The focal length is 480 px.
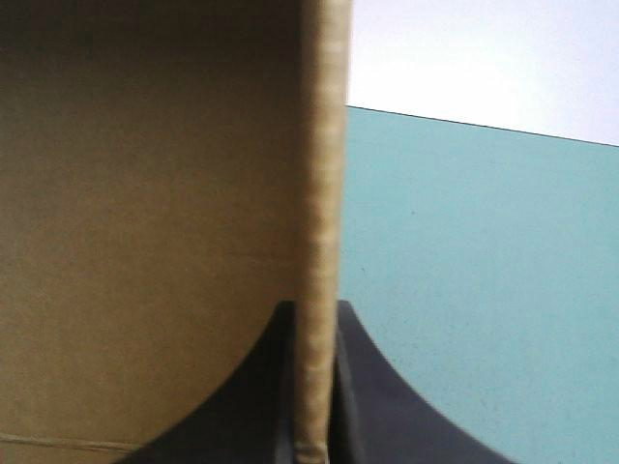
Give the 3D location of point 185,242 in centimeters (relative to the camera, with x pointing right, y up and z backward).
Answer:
(-4.4, -1.2, -17.1)

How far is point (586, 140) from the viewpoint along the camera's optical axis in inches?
23.36

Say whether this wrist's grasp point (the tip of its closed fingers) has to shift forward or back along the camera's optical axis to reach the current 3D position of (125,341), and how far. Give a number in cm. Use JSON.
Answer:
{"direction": "forward", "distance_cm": 5.5}

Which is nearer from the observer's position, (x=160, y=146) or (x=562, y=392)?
(x=160, y=146)

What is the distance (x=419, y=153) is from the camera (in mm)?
558

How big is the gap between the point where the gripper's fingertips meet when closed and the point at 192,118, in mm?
88

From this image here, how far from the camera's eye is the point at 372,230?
1.631ft

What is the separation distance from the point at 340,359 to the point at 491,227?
1.500 ft

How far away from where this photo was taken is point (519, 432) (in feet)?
1.30

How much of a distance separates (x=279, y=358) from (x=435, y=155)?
0.50m

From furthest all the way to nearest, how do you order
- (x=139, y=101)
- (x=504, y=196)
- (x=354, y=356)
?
(x=504, y=196)
(x=139, y=101)
(x=354, y=356)

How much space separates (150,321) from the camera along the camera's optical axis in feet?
0.58

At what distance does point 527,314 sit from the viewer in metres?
0.46

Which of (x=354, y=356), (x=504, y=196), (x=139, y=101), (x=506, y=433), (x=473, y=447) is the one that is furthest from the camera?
(x=504, y=196)

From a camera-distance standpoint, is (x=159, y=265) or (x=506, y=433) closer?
(x=159, y=265)

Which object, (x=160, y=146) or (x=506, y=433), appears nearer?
(x=160, y=146)

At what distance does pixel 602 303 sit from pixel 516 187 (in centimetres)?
14.5

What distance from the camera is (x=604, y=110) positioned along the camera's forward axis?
1.931ft

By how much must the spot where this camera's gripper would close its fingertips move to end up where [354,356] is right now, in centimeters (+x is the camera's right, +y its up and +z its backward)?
(0.7, 0.4, 3.1)

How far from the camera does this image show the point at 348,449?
6.6cm

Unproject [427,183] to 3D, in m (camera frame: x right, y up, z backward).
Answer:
(0.134, 0.030, -0.535)

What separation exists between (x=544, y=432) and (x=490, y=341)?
81 millimetres

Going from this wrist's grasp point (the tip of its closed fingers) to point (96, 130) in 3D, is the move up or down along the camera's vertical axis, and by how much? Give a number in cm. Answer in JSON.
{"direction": "up", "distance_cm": 6.0}

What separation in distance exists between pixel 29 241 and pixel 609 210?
557 millimetres

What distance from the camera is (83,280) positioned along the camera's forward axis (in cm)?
17.5

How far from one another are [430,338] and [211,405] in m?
0.39

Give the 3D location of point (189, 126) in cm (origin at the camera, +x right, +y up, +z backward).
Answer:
(-4.2, 2.9, -16.7)
